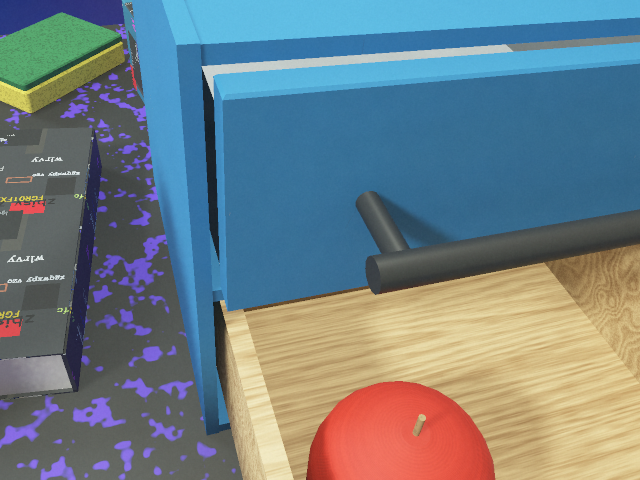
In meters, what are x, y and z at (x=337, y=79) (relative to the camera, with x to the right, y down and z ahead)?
(0.005, -0.042, 0.160)

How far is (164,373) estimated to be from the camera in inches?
11.84

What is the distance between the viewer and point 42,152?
368 millimetres

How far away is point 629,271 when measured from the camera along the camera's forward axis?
1.004 feet

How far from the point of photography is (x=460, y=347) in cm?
31.8

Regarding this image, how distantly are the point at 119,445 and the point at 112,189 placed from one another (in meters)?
0.182

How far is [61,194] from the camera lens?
342mm

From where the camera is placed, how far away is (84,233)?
333mm

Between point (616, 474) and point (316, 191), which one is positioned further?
point (616, 474)

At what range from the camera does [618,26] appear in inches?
7.42

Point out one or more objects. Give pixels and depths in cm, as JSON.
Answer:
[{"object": "sponge", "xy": [54, 60], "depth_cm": 45.8}]

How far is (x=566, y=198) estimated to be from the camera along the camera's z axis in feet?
0.724

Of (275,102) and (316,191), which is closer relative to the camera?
(275,102)

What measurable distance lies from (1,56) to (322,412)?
0.367 metres

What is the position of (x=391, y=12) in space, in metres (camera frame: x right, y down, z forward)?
(0.021, -0.065, 0.175)

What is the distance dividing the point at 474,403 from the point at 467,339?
39mm

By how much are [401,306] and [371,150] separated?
0.173 metres

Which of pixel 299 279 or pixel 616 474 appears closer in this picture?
pixel 299 279
